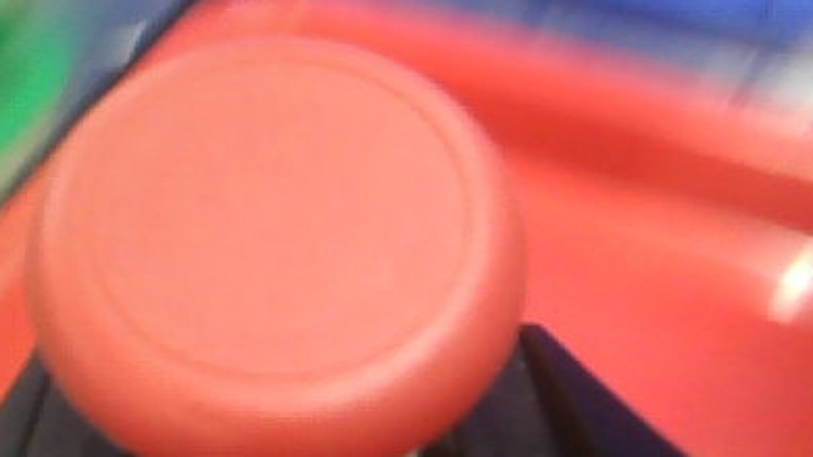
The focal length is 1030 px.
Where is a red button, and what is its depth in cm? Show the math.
Location: (278, 270)
Edges: (32, 263), (522, 263)
Span in the image = 522 − 32 = 490 px
Actual span ≈ 3.7 cm
Depth = focal length × actual span ÷ span in the image = 1030 × 3.7 ÷ 490 = 7.8 cm
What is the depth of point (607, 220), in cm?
27.7
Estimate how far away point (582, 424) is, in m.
0.091
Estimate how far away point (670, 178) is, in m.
0.274
